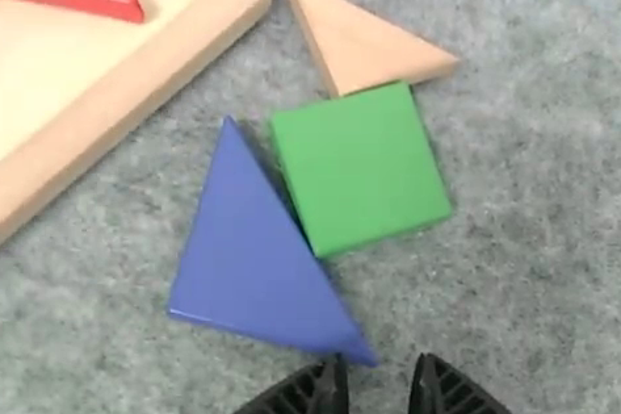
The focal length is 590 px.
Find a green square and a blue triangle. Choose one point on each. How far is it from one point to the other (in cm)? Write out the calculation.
Green square: pixel (361, 174), depth ≈ 14.3 cm
Blue triangle: pixel (251, 279), depth ≈ 13.4 cm
Offset in the image plane ≈ 3.5 cm
Depth offset = 14.3 − 13.4 = 0.9 cm
Total distance = √(offset in the image plane² + depth offset²) = √(3.5² + 0.9²) = 3.6 cm
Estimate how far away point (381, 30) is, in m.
0.150
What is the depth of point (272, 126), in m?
0.140
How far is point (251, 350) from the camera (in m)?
0.141
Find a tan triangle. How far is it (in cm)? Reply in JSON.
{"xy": [361, 51], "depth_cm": 14.8}
